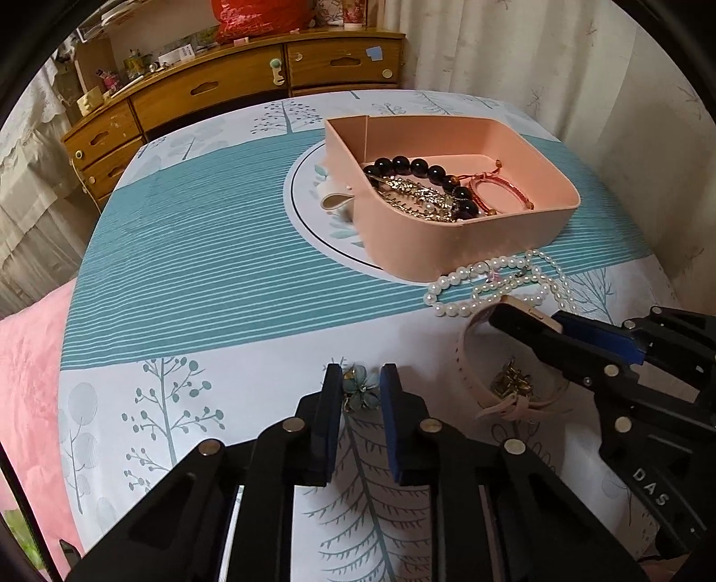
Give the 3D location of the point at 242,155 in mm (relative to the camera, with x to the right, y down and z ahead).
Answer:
(-115, -150, 233)

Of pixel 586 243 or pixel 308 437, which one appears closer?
pixel 308 437

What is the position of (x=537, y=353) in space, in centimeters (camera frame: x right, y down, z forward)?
(9.3, 2.5, 11.7)

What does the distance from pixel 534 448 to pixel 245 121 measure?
1.414 feet

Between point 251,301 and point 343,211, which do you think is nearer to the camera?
point 251,301

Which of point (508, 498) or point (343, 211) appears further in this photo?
point (343, 211)

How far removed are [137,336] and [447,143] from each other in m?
0.300

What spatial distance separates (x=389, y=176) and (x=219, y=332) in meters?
0.171

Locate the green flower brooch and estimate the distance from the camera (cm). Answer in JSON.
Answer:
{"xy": [360, 390], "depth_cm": 13.0}

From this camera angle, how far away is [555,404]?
0.335ft

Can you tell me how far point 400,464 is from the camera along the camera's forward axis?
0.067 metres

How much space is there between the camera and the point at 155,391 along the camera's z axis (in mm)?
125

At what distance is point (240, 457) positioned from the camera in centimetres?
6.8

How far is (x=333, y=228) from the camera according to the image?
0.598 feet

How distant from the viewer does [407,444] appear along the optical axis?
0.243ft

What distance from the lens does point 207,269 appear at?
166 millimetres

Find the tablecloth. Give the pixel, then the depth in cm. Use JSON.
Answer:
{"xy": [187, 268], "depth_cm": 16.6}

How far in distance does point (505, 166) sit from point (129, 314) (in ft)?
1.165

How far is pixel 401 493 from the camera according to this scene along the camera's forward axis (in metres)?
0.107
